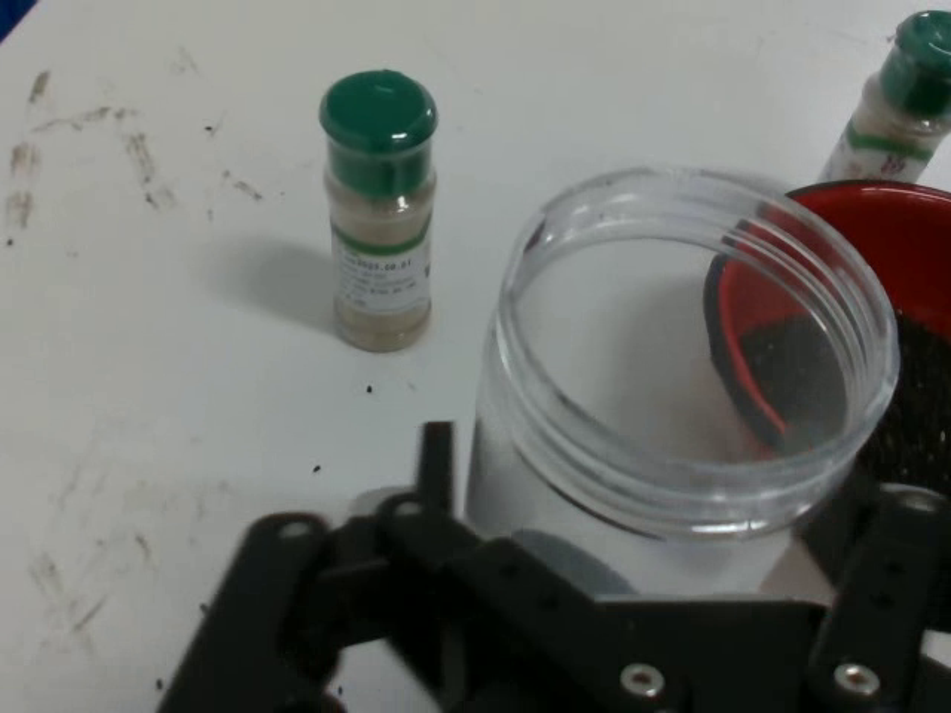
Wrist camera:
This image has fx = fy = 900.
the green-capped spice bottle at (x=379, y=208) - width ... 3.4 centimeters.
